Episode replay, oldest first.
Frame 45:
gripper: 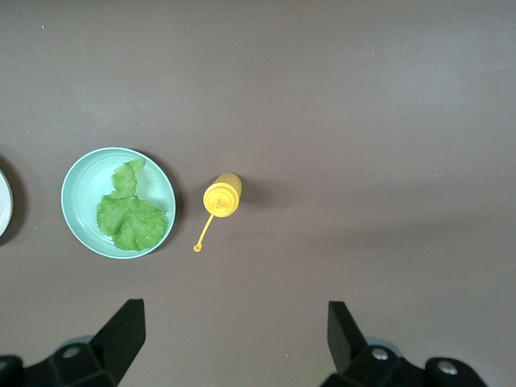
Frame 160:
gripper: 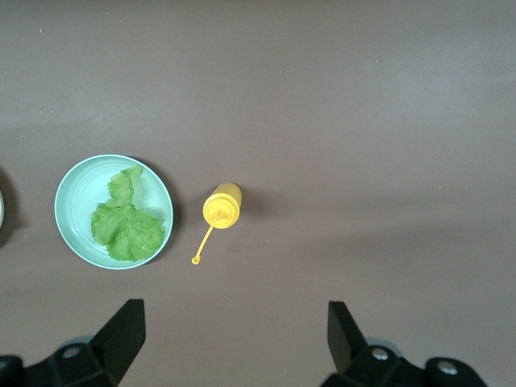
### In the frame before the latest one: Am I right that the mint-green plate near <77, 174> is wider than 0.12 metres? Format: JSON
{"value": true}

